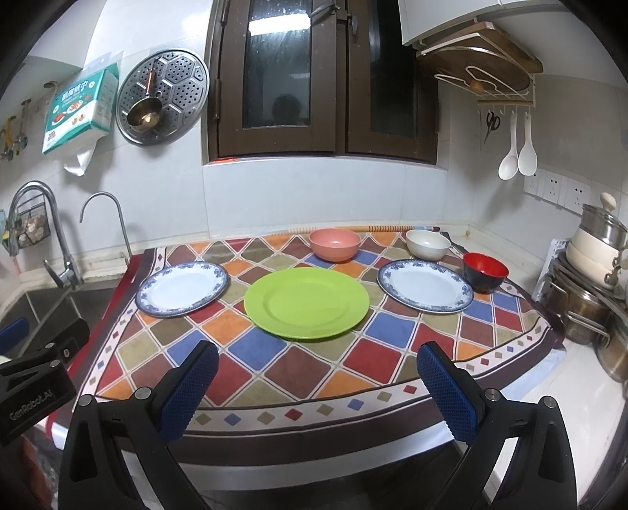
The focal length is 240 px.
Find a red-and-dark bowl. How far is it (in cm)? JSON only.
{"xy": [481, 273], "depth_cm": 40.2}
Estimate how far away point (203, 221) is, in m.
0.578
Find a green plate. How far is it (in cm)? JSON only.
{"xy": [304, 303], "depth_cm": 41.1}
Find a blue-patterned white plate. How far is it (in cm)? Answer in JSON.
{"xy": [424, 285], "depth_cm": 47.0}
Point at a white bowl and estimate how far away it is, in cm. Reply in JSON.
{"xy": [424, 250], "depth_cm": 55.2}
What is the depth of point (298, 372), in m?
0.283
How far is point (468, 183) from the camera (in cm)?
70.8
